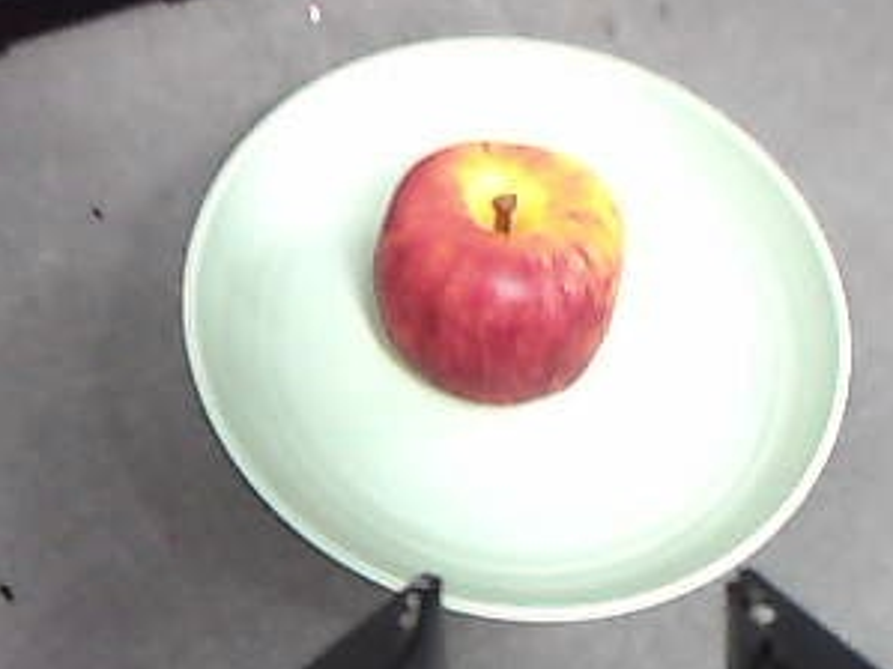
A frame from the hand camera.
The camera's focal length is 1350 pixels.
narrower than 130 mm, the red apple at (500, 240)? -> yep
